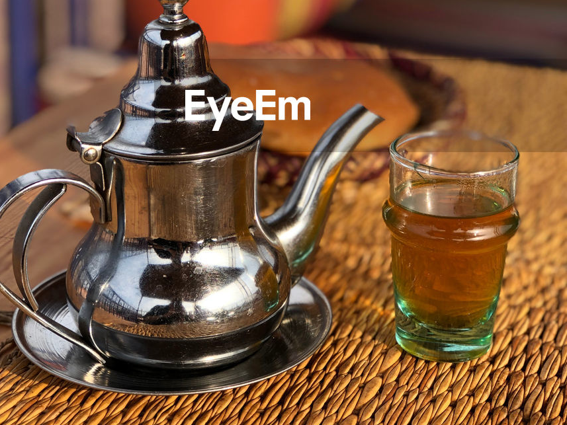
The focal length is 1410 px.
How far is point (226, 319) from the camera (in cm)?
56.4
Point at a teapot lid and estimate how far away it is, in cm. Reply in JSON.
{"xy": [170, 90], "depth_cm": 56.0}
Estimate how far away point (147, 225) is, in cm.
56.4
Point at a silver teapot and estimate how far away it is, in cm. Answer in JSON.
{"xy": [174, 213], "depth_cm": 56.2}
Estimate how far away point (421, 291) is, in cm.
60.0
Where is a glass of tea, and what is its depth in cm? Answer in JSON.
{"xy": [449, 238], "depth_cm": 59.0}
